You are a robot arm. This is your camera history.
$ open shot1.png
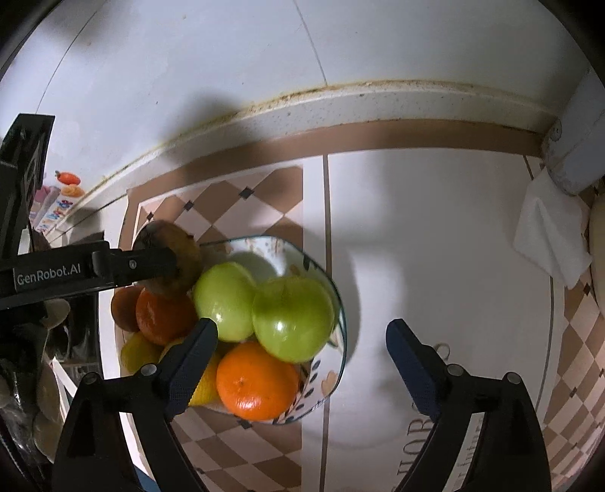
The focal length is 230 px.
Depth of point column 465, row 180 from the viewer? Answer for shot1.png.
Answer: Around 166 millimetres
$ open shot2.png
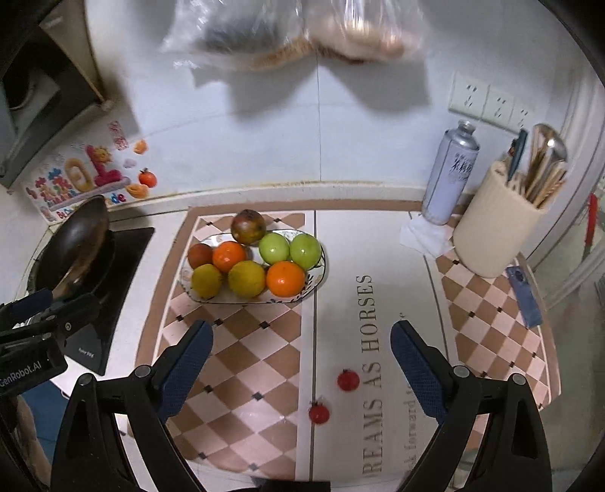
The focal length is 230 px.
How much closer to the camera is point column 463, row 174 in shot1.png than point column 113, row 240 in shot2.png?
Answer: 275 millimetres
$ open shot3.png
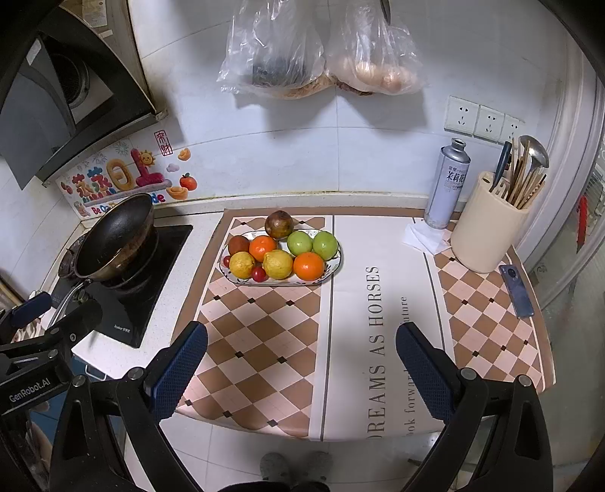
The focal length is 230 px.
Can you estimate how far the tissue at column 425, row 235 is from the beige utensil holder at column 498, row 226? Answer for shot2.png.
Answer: Around 171 millimetres
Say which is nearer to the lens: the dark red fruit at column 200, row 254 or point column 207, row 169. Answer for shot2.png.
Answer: The dark red fruit at column 200, row 254
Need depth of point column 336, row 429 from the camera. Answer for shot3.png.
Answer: Around 305 millimetres
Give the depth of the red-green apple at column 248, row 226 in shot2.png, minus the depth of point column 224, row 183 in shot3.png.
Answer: -231 millimetres
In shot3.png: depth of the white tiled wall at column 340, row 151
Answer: Around 527 millimetres
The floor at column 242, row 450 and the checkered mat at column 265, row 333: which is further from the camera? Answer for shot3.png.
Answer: The floor
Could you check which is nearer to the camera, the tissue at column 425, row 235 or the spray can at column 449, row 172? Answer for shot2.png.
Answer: The spray can
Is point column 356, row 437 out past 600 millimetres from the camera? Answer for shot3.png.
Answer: No
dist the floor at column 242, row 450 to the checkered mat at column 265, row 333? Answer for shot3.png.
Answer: Around 907 millimetres
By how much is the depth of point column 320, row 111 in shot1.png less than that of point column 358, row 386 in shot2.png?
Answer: 112 millimetres
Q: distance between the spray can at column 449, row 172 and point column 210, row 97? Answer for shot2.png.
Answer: Around 487 millimetres
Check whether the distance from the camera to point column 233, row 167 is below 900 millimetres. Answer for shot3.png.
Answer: Yes
